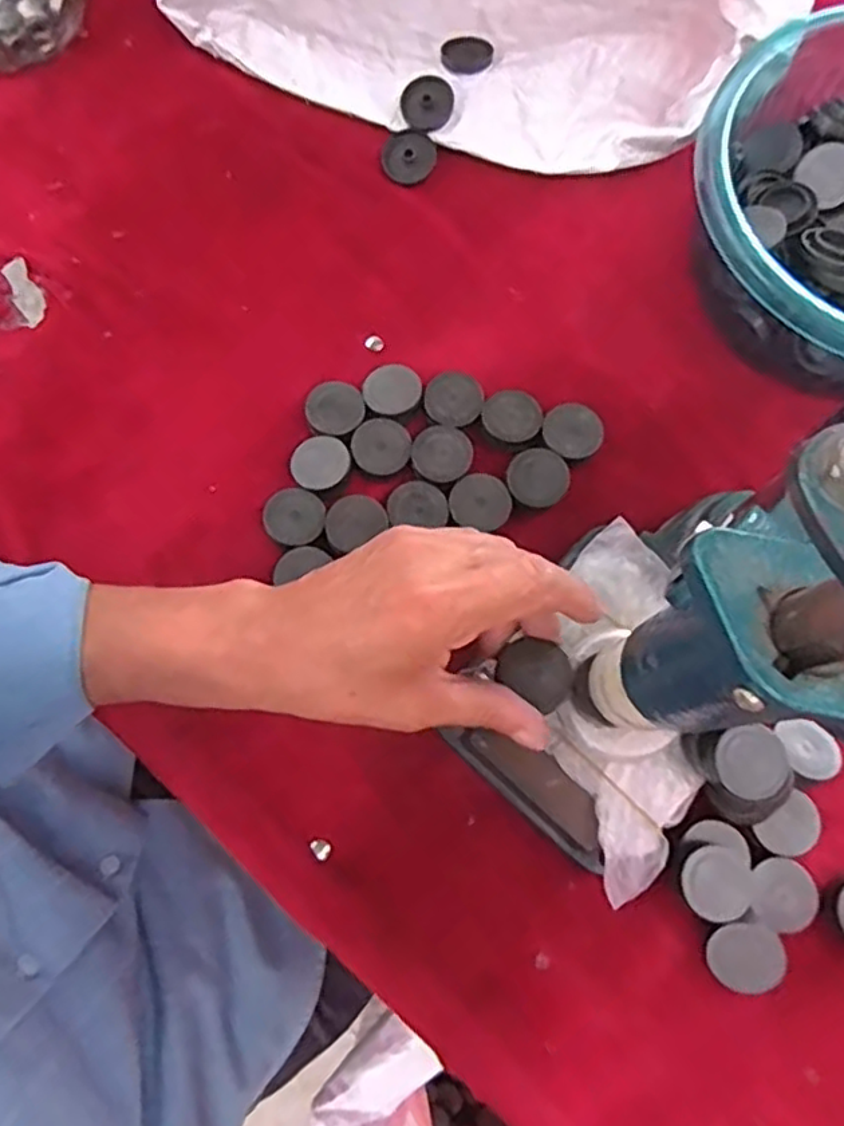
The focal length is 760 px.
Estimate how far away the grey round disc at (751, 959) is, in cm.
34.6
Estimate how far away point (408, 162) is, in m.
0.480
